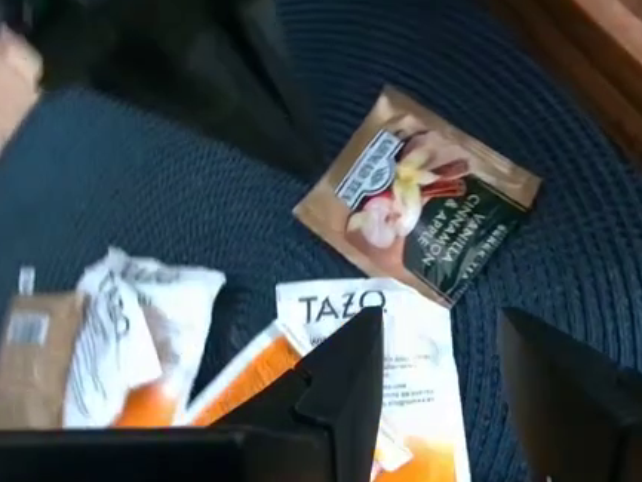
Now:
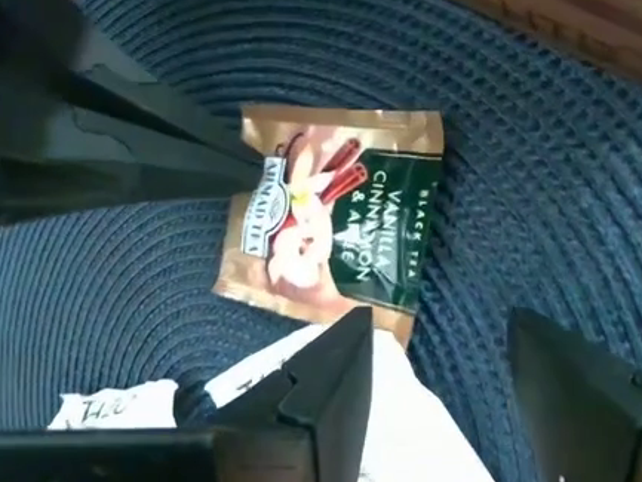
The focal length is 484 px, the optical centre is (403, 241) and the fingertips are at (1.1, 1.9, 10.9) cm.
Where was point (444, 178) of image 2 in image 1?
[520, 220]
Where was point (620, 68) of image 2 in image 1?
out of view
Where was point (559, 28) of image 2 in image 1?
out of view
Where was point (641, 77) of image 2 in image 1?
out of view
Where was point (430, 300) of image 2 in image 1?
[469, 297]
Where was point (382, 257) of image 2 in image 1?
[449, 254]
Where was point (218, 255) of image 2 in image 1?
[310, 187]
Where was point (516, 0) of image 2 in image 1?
[631, 126]
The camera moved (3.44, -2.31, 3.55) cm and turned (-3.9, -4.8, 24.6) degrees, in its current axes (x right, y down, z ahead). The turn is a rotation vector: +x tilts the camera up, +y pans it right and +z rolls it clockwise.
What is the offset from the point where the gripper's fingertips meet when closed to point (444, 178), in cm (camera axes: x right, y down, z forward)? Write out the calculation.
Same point in image 1: (520, 220)
Lens distortion: small
Corrected for the turn = (520, 220) rotated by (3.9, 4.8, -24.6) degrees = (537, 130)
Parallax in x = 537 - 444 = 93 px
Pixels from centre = 537 - 403 = 134 px
Depth = (focal length * move right - pixels from centre * move ahead) / parallax = (484 * 3.44 - 134 * 3.55) / 93 = (1664.96 - 475.7) / 93 = 1189.26 / 93 = 12.8 cm
Right of the camera = (x - centre x) * depth / focal length = (444 - 403) * 12.8 / 484 = 1.1 cm
Down from the camera = (y - centre y) * depth / focal length = (178 - 241) * 12.8 / 484 = -1.7 cm
Offset = (right, down, depth) - fingertips = (1.1, -1.7, 12.8) - (1.1, 1.9, 10.9) = (0.0, -3.6, 1.9) cm
Would closing now pinch that exact spot? no
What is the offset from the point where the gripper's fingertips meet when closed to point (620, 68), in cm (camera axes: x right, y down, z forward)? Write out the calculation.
Same point in image 1: out of view, so can't triangulate
Depth by eye ~ 11.2 cm
Right of the camera = (x - centre x) * depth / focal length = (620 - 403) * 11.2 / 484 = 5.0 cm
Down from the camera = (y - centre y) * depth / focal length = (68 - 241) * 11.2 / 484 = -4.0 cm
Offset = (right, down, depth) - fingertips = (5.0, -4.0, 11.2) - (1.1, 1.9, 10.9) = (3.9, -5.9, 0.3) cm
Would closing now pinch that exact spot? no
